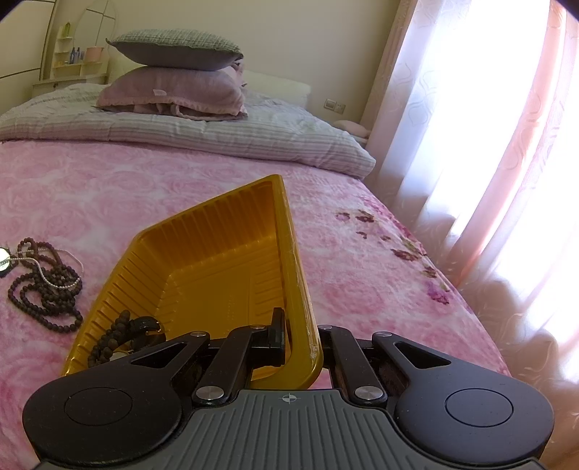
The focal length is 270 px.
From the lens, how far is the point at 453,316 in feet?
1.276

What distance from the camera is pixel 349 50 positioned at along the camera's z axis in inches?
65.63

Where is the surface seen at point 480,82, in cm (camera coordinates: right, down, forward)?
(91.1, -79.8, 86.2)

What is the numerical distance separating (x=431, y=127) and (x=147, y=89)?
1364mm

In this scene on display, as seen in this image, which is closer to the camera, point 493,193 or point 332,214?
point 332,214

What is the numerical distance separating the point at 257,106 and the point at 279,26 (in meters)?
1.090

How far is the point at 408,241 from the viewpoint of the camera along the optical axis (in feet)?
1.918

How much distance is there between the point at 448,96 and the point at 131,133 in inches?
57.45

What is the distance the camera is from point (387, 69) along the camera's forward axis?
1558mm

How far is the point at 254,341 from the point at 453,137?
1413 millimetres

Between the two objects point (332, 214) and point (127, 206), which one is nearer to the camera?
point (127, 206)

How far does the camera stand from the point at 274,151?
78.2cm

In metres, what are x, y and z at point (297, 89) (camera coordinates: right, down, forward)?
(0.058, -1.172, 1.745)

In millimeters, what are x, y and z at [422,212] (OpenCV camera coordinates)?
(667, -186, 1232)

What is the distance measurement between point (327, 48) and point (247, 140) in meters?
1.591

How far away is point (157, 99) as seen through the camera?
0.648m

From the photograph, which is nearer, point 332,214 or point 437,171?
point 332,214

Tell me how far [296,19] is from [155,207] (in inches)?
77.19

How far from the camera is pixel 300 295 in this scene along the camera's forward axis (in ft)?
0.397

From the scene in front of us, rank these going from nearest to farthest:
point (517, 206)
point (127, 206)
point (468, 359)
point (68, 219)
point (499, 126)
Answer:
point (468, 359) < point (68, 219) < point (127, 206) < point (517, 206) < point (499, 126)

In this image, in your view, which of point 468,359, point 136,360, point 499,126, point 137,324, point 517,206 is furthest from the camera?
point 499,126

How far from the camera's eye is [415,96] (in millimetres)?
1337

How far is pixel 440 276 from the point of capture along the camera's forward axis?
51.3 cm
